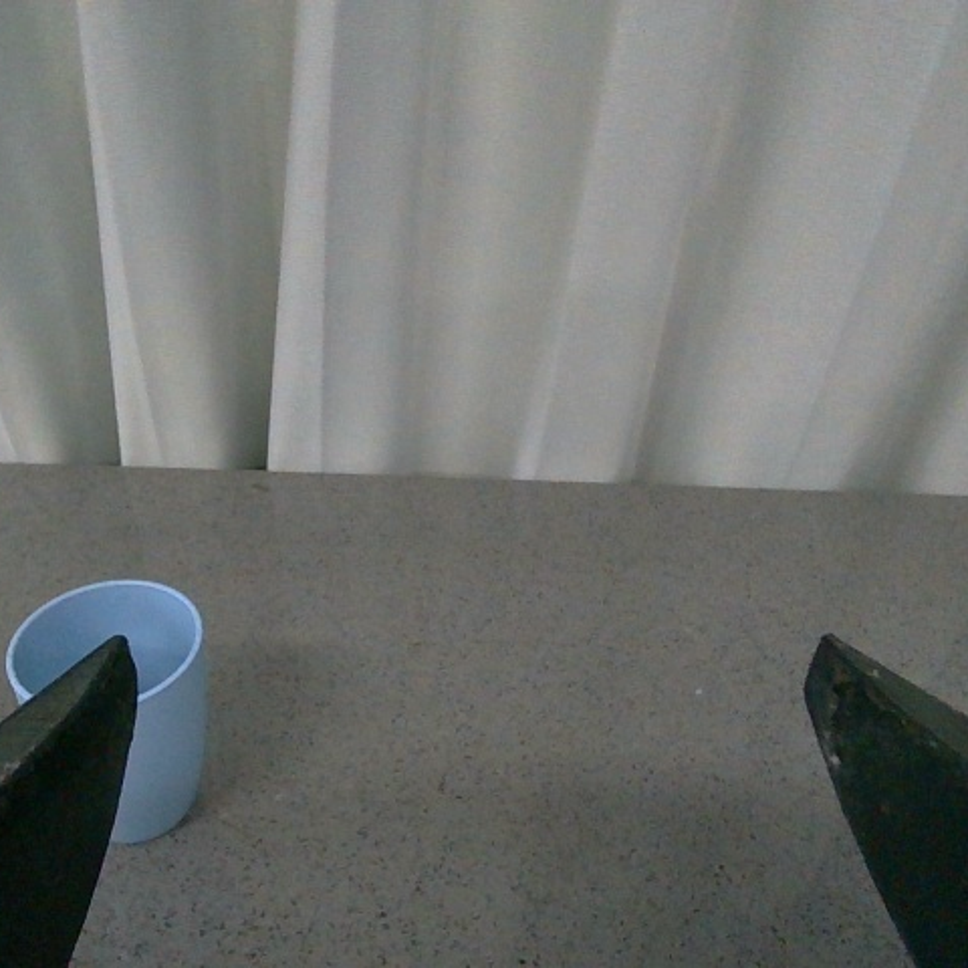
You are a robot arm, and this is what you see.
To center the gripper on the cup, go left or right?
Left.

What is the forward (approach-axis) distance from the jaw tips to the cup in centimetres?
21.9 cm.

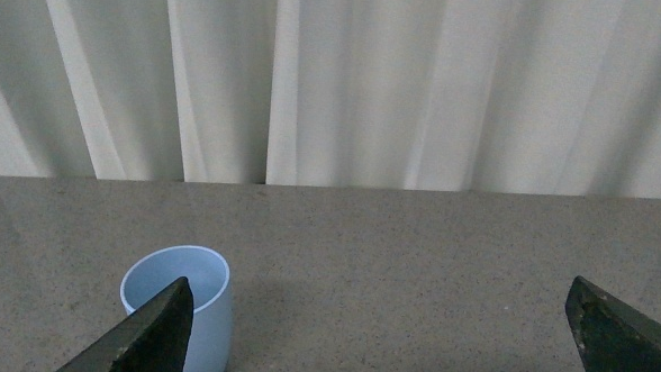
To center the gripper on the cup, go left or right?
Left.

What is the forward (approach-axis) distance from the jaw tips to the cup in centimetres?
21.9 cm.

